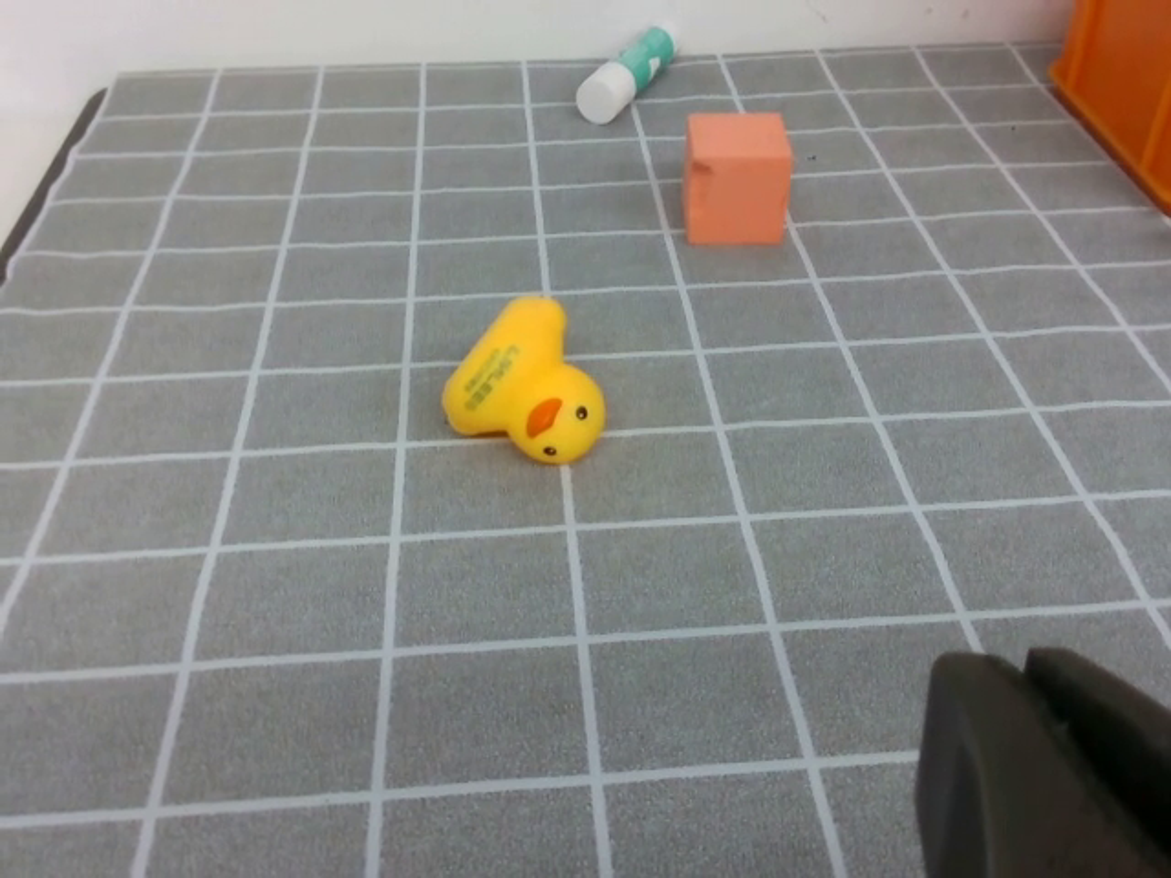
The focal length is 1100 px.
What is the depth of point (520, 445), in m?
0.323
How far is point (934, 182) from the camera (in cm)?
46.5
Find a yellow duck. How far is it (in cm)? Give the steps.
Pixel: (515, 388)
Edges: (475, 343), (598, 436)
Size in pixels = sqrt((598 - 475)**2 + (436 - 343)**2) = 154 px
True size ~ 4.4 cm
Distance = focal length * true size / size in pixels = 1100 * 4.4 / 154 = 31.4 cm
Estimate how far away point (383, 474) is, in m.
0.330
